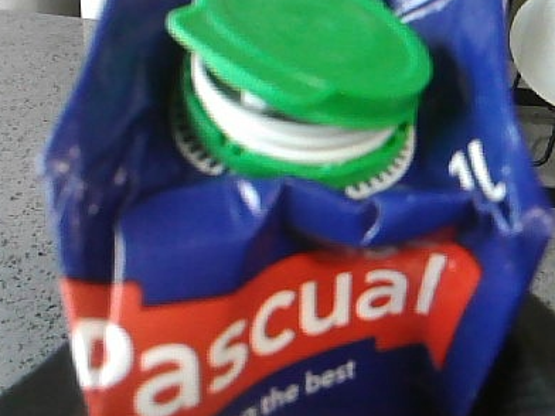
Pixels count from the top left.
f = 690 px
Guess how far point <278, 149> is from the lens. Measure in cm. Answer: 7.2 centimetres.
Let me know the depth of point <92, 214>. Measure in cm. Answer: The camera is 6.6 centimetres from point <92, 214>.
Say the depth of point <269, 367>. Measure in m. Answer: 0.078 metres from the camera.
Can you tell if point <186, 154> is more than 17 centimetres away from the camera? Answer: no
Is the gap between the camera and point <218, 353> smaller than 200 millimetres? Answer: yes
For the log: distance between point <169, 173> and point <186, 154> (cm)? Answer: About 0.3 centimetres apart.
